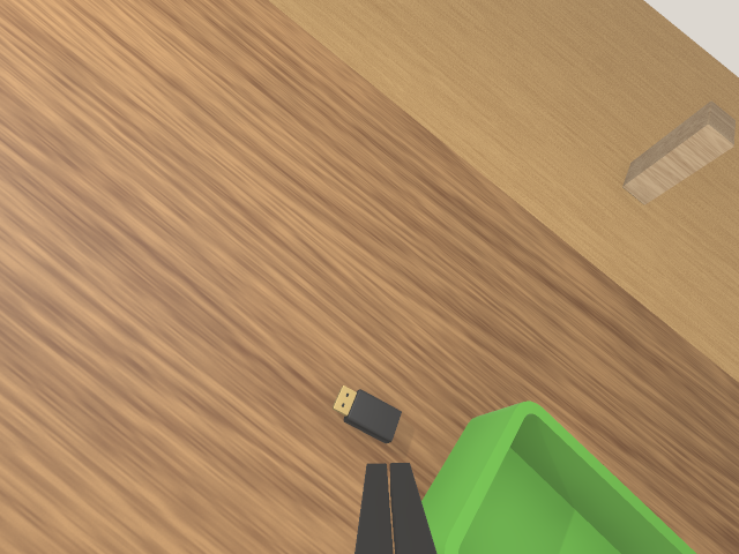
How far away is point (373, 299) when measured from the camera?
0.933 feet

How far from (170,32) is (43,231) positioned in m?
0.188

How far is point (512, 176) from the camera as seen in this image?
178.8cm

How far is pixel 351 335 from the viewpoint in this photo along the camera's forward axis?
0.876 feet

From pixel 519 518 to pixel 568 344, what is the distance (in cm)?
13.7

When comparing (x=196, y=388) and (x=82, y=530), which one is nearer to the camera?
(x=82, y=530)

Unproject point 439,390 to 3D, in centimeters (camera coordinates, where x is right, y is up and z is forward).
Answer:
(4.4, -7.2, 27.2)

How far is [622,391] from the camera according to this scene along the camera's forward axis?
329 mm

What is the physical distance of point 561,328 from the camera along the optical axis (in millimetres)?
336

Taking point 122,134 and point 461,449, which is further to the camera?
point 122,134

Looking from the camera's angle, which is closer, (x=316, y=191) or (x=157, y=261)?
(x=157, y=261)

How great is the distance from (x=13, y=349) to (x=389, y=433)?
0.188m

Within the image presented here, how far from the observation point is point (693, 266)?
6.519ft

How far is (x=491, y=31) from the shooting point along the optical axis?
229.3 centimetres

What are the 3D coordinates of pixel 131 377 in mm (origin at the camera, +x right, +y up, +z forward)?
(-117, -50, 212)

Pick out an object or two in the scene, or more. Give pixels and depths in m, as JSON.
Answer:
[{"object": "plug", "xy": [367, 413], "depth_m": 0.238}]

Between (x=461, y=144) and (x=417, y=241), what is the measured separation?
1.561m

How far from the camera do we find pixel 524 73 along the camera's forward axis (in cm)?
222.3
